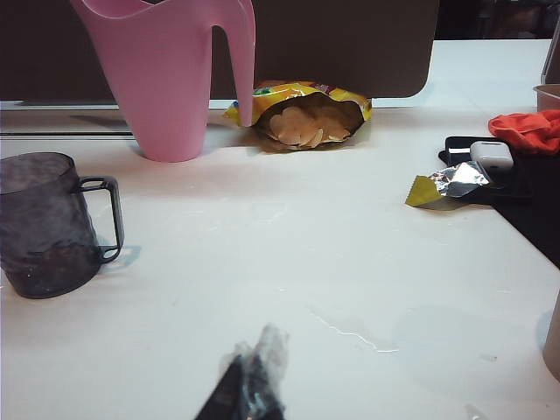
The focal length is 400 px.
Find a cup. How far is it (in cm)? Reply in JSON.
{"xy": [44, 223], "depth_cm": 29.6}
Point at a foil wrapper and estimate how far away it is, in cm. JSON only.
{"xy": [442, 185], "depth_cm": 41.5}
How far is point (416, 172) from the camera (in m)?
0.51
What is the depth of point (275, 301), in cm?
31.6
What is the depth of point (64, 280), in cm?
32.4
